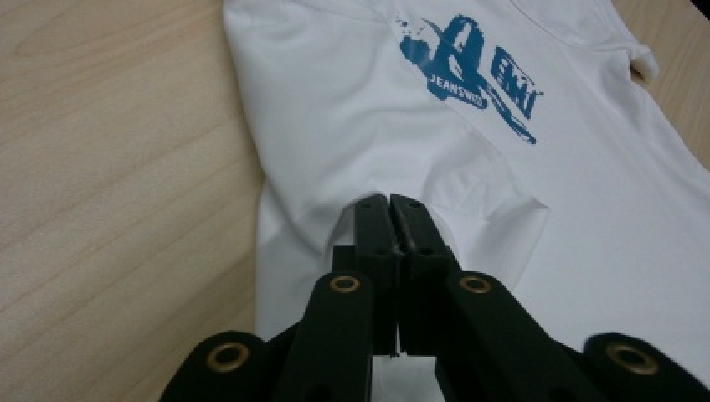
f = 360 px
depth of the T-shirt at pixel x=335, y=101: 124 mm
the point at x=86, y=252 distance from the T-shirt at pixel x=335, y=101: 88 mm
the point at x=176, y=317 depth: 105 mm
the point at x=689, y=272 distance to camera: 189 mm
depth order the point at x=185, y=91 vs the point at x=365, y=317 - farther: the point at x=185, y=91
